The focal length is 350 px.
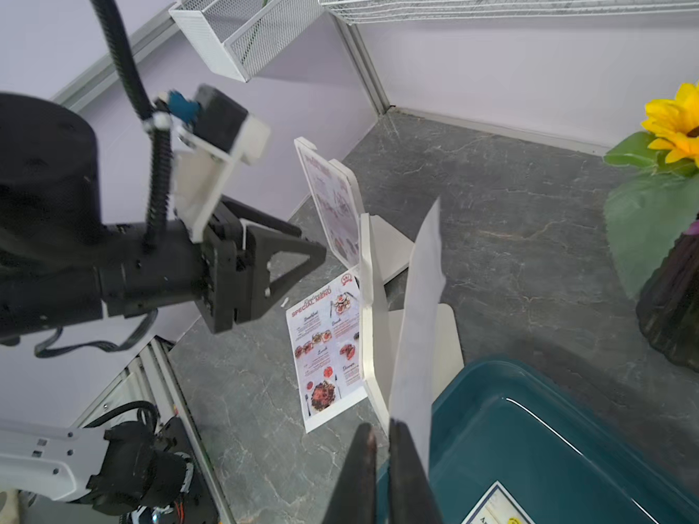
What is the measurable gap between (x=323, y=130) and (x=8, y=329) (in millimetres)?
711

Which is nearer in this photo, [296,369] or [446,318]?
[446,318]

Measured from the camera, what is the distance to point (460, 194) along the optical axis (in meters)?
0.60

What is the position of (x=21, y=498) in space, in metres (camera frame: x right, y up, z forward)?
(-0.596, -0.402, 0.716)

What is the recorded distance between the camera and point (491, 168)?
0.60 meters

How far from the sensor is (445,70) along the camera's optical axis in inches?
25.37

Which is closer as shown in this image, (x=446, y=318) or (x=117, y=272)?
(x=117, y=272)

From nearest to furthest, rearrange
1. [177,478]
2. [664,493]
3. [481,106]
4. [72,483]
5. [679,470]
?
[664,493] → [679,470] → [72,483] → [177,478] → [481,106]

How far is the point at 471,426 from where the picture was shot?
0.40 metres

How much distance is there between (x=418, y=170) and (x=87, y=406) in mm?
787

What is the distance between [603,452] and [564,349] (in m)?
0.12

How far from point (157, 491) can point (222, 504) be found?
0.09 m

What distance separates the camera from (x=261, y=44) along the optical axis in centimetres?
53.8

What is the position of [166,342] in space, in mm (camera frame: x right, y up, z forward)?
(-379, -154, 780)

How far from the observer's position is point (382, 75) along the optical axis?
0.80 m

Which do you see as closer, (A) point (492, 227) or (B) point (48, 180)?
(B) point (48, 180)

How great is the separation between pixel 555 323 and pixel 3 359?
865 mm

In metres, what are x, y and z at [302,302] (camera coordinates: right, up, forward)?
(-0.079, -0.066, 0.640)

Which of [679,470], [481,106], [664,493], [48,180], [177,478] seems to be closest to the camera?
[48,180]

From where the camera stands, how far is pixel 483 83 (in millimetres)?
602

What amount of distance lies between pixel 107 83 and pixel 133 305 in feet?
1.63

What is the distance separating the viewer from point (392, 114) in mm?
826

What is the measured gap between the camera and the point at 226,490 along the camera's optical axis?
1.715 feet
